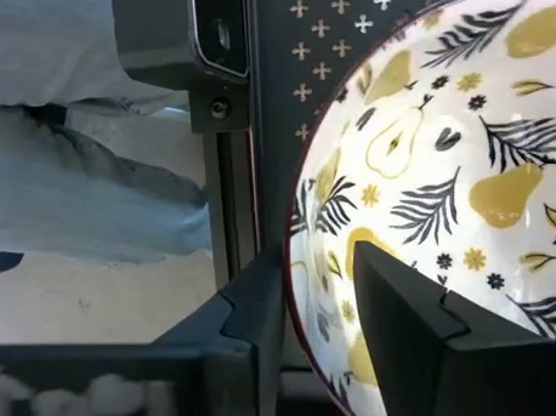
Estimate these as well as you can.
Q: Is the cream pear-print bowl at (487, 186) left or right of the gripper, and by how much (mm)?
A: right by 58 millimetres
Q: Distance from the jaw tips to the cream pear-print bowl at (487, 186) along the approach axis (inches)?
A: 1.4 inches
